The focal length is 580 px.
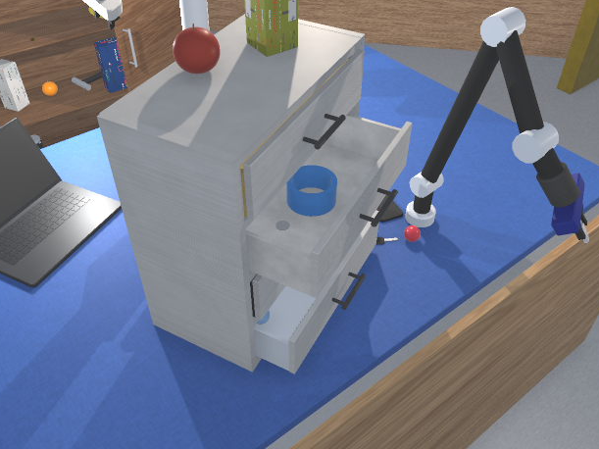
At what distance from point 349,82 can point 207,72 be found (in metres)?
0.265

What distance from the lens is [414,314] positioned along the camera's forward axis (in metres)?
1.266

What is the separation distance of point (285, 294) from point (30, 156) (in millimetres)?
785

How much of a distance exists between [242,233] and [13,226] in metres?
0.824

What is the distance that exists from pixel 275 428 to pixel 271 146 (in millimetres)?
530

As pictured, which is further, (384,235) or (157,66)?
(157,66)

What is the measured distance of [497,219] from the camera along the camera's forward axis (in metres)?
1.491

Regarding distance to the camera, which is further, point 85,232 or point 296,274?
point 85,232

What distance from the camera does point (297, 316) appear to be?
1.236 metres

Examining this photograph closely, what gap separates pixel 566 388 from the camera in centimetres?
185.8

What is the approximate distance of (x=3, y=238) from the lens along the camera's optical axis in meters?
1.417

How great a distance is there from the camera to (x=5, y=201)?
145.8 centimetres

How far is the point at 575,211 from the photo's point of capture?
1.072 metres

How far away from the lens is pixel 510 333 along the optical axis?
4.324 ft

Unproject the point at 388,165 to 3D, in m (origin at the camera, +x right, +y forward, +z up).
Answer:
(0.166, 1.085, 0.110)

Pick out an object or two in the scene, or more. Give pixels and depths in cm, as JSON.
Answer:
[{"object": "laptop", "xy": [33, 209], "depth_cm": 149.6}]

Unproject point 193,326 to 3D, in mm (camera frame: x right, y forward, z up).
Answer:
(-211, 1162, -204)

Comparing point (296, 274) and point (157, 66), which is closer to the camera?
point (296, 274)
